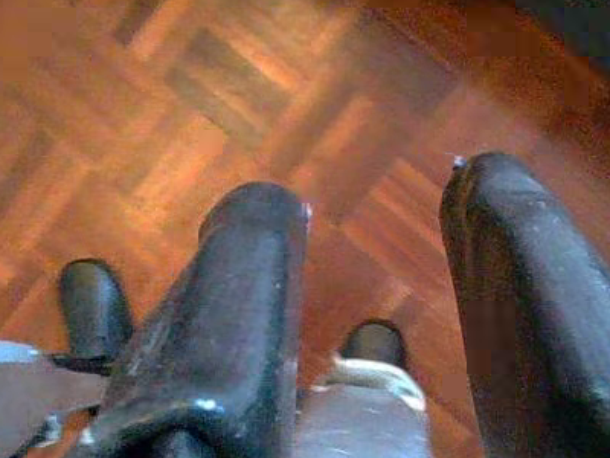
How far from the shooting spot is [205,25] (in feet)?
2.29

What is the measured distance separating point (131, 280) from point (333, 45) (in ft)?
1.13

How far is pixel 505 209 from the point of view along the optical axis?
7.2 centimetres

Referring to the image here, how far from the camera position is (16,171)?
729mm

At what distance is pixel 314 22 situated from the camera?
0.68m

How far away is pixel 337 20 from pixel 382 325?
1.103 ft

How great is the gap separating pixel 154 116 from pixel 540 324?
2.255ft

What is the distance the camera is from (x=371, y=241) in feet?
2.21

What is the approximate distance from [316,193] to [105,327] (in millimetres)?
268

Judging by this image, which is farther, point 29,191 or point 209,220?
point 29,191

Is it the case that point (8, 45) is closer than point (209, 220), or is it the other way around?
point (209, 220)

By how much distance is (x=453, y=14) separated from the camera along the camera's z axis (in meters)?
0.66

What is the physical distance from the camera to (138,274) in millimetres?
707

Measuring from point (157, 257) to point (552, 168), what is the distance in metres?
0.45

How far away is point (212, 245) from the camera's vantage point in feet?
0.24

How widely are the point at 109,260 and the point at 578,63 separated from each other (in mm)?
560

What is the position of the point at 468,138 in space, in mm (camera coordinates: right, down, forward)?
(177, -98, 656)

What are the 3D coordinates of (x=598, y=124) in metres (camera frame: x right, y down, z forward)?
(0.313, -0.112, 0.632)

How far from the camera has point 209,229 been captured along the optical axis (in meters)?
0.08

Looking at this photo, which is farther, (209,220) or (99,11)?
(99,11)

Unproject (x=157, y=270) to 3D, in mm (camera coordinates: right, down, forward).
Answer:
(-166, 49, 703)
